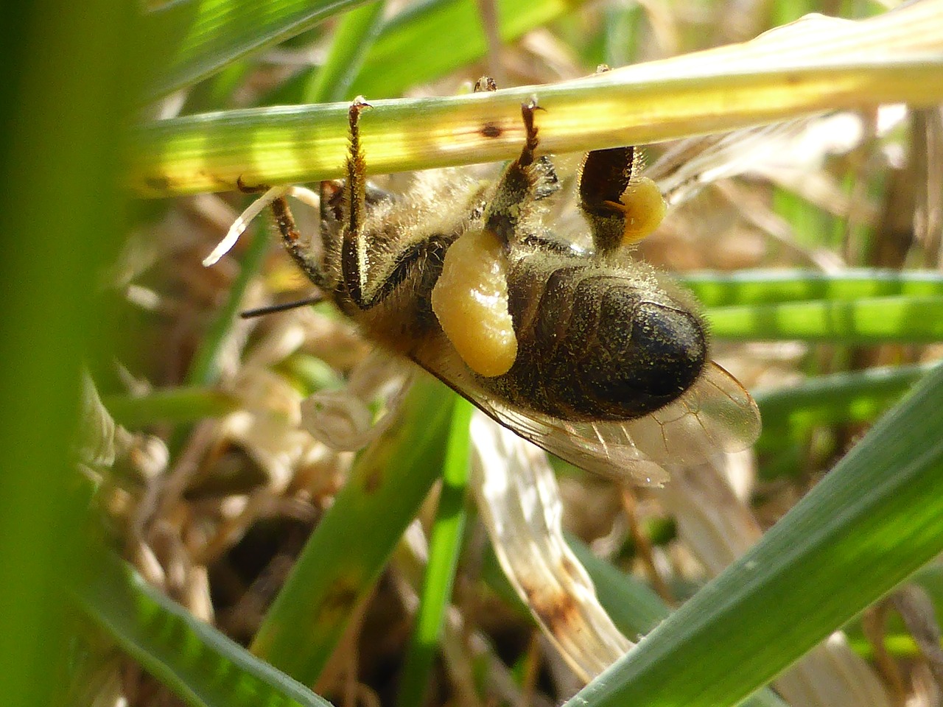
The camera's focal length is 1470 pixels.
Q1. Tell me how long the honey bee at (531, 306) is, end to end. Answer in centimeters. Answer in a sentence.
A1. A ruler laid along the honey bee at (531, 306) would read about 1.3 cm.

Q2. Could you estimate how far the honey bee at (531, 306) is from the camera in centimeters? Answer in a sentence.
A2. The depth of the honey bee at (531, 306) is 3.7 cm.

